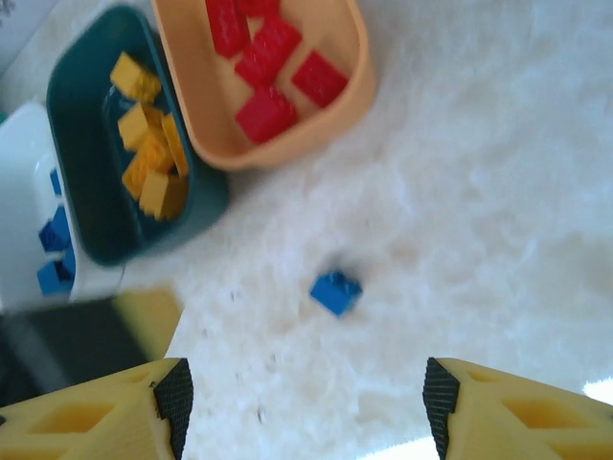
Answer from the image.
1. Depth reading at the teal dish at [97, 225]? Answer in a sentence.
The camera is 40cm from the teal dish at [97, 225].
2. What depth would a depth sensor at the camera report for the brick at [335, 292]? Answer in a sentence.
The camera is 29cm from the brick at [335, 292].
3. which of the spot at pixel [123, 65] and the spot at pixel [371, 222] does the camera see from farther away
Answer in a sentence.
I'd go with the spot at pixel [123, 65].
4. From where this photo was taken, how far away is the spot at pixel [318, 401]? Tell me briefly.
33cm from the camera.
